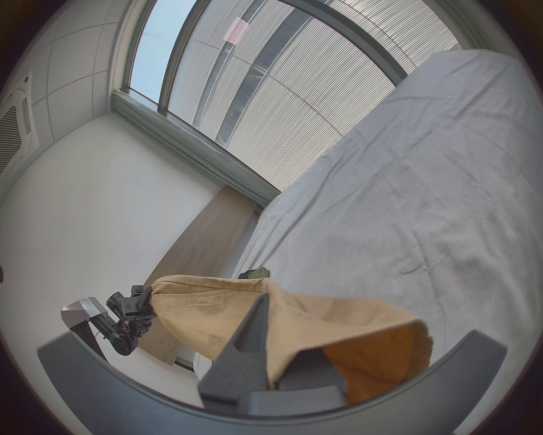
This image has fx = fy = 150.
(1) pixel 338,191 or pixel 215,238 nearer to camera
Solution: pixel 338,191
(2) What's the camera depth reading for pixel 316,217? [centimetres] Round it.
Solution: 54 cm
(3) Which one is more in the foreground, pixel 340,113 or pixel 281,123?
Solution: pixel 340,113
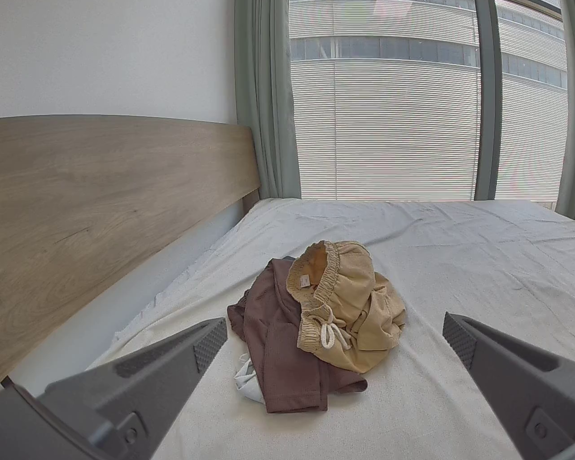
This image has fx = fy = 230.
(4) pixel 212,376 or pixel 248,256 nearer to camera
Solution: pixel 212,376
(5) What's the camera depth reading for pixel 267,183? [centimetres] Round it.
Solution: 150 cm
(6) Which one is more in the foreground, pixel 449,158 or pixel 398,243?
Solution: pixel 398,243
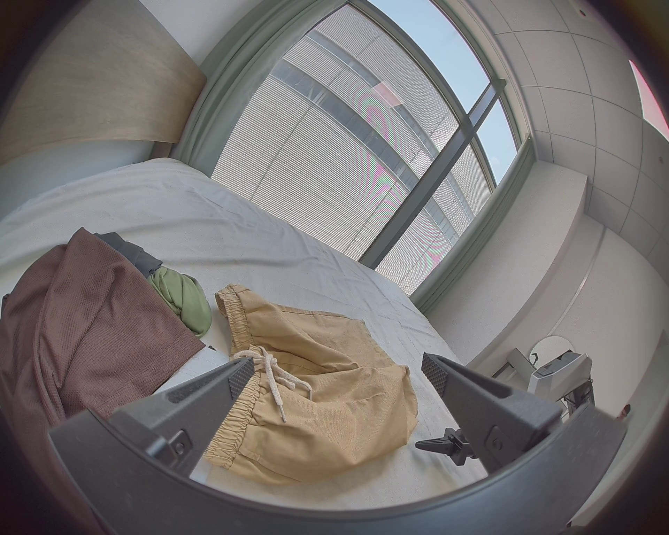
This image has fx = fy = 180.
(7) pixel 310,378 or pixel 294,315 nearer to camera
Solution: pixel 310,378
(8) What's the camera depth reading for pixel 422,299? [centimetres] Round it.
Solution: 182 cm
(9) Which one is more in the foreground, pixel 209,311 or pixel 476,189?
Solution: pixel 209,311
